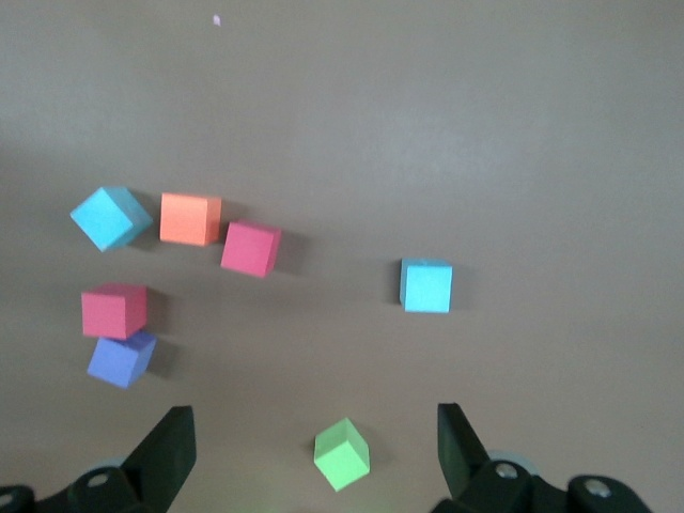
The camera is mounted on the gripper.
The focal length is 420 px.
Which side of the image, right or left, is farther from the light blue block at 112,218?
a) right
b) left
a
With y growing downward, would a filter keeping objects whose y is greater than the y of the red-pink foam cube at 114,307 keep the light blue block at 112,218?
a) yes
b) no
b
